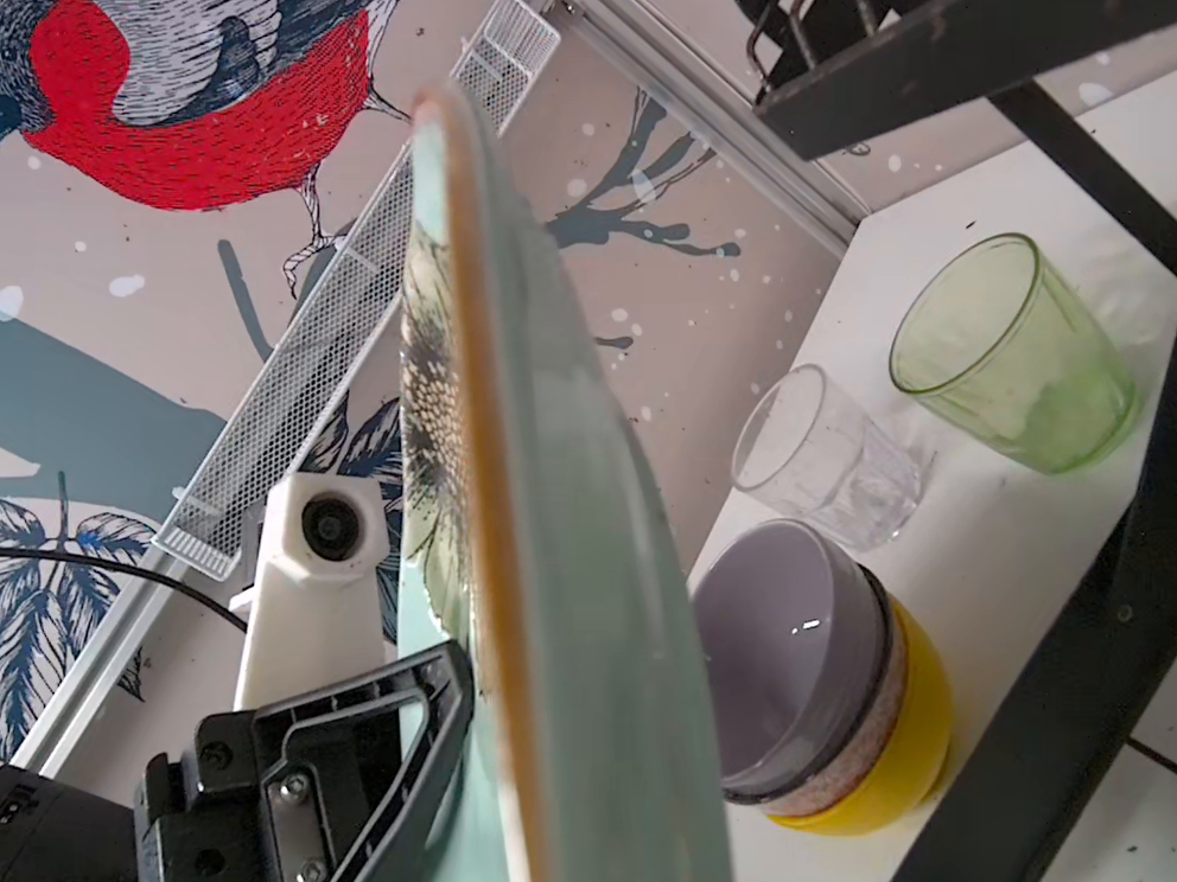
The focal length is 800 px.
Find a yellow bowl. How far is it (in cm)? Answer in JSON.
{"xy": [908, 736], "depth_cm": 32.5}
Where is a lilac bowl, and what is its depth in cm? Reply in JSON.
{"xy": [787, 662], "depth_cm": 35.7}
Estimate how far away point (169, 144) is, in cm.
61.3
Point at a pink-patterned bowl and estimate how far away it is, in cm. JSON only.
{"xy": [828, 792], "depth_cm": 32.0}
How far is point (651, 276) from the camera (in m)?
0.756
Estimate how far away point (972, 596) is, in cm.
40.5
